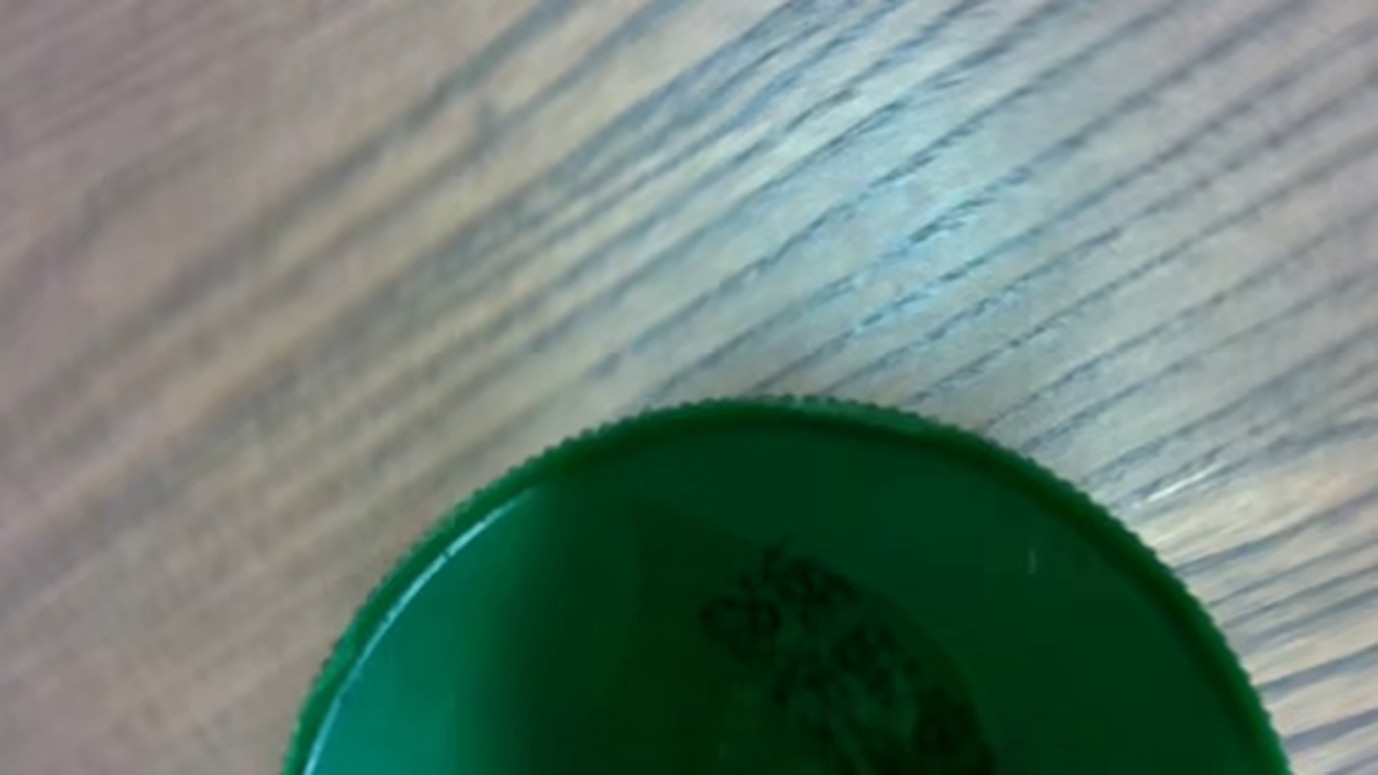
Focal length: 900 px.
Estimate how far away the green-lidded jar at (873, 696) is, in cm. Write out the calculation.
Physical size ~ 6.2 cm
Opposite edges: (310, 696), (1252, 696)
Apparent size = 1252 - 310 = 942 px
Distance from the camera = focal length * physical size / apparent size = 900 * 6.2 / 942 = 5.9 cm
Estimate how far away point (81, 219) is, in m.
0.146
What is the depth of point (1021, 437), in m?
0.141
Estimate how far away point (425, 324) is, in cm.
14.5
